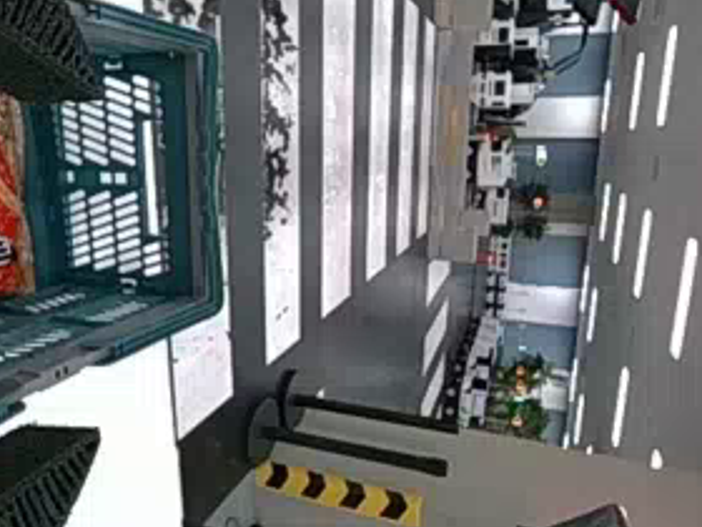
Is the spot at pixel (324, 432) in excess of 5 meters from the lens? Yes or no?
no
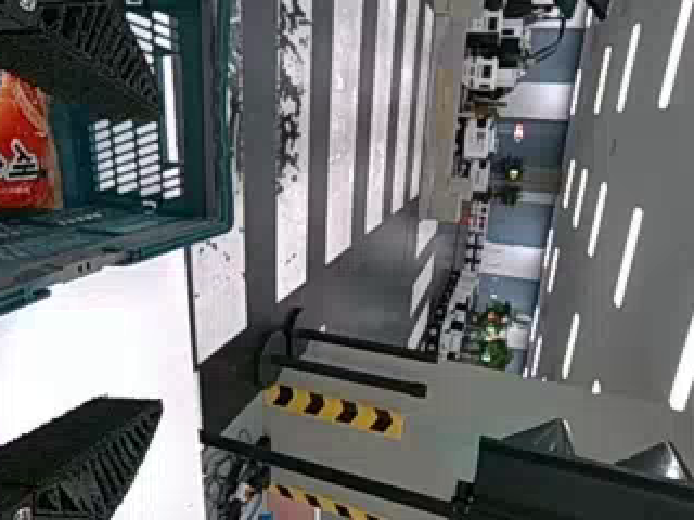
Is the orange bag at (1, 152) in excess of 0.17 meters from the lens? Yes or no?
yes
